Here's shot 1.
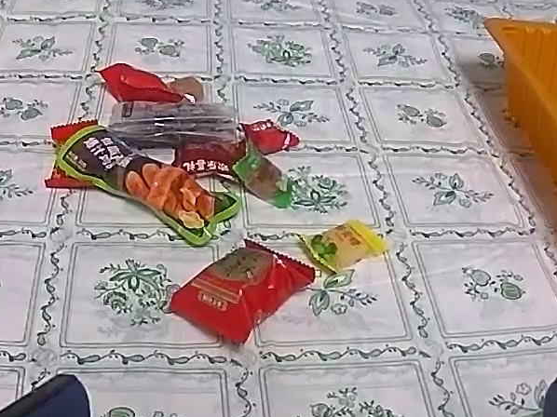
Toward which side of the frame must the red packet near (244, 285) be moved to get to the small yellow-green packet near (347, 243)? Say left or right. right
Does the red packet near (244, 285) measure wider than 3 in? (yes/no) No.
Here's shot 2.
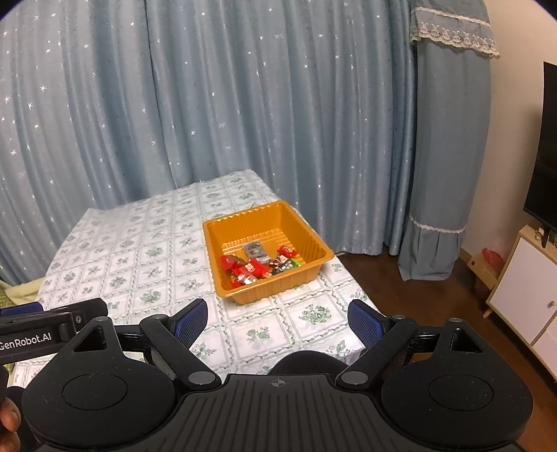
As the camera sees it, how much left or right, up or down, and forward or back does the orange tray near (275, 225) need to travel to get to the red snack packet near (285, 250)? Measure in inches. right by 0.8, down by 2.4, back by 4.1
